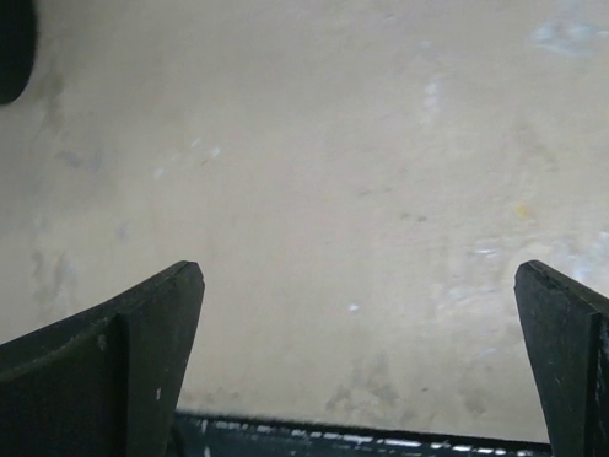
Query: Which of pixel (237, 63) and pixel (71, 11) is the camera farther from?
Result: pixel (71, 11)
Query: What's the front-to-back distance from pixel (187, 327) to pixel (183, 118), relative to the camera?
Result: roughly 29.8 centimetres
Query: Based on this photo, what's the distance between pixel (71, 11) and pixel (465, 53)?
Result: roughly 37.0 centimetres
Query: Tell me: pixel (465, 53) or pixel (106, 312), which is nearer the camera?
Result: pixel (106, 312)
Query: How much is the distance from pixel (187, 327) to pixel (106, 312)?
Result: roughly 3.7 centimetres
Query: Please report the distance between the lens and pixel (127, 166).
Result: roughly 49.7 centimetres
